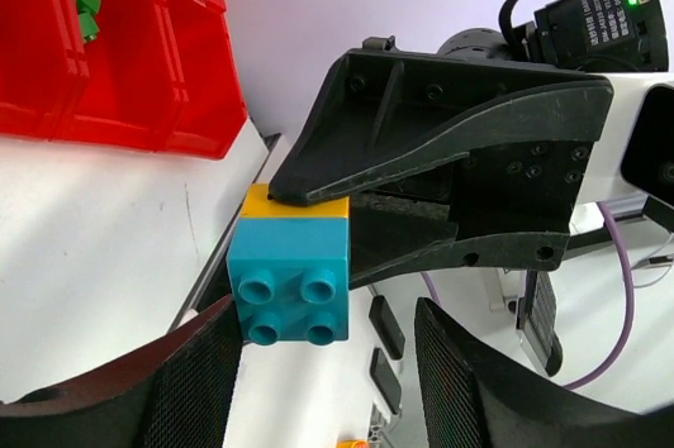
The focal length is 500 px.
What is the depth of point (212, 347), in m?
0.11
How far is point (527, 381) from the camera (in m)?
0.09
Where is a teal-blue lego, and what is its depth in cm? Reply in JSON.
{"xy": [288, 265], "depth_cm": 12.5}
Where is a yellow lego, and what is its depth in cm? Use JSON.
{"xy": [260, 208], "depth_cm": 14.1}
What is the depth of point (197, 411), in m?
0.10
